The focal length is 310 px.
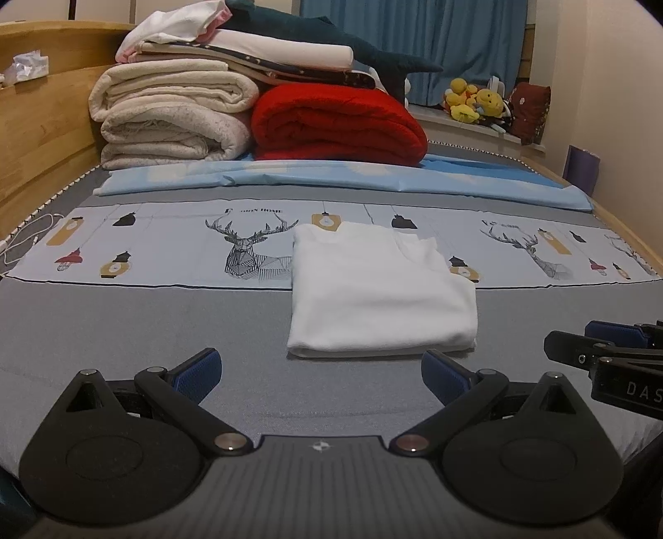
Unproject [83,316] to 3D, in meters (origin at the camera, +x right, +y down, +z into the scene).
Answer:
(-0.349, 0.057, 0.348)

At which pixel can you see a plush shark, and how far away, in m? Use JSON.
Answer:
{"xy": [314, 31], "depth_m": 0.817}

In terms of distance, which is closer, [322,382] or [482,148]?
[322,382]

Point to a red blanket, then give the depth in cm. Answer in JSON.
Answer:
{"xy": [336, 120], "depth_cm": 82.8}

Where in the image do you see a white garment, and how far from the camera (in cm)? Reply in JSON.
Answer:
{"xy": [377, 290], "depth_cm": 36.8}

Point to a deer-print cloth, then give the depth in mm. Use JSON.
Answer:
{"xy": [174, 244], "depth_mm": 507}

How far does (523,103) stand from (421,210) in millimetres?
1325

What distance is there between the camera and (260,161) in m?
0.82

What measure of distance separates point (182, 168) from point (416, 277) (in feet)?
2.39

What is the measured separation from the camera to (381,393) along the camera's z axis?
0.31 m

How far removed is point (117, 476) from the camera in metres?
0.04

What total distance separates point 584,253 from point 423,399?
2.331ft

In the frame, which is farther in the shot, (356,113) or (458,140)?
(458,140)

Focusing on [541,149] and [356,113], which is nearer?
[356,113]

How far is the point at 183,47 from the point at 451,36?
5.994ft

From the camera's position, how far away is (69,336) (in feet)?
1.04

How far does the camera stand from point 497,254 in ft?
1.84

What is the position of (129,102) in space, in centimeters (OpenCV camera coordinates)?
(-62.9, -56.6, 73.4)

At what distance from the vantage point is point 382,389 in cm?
31.0

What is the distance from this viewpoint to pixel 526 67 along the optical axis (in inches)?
58.37

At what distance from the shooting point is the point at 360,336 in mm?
336
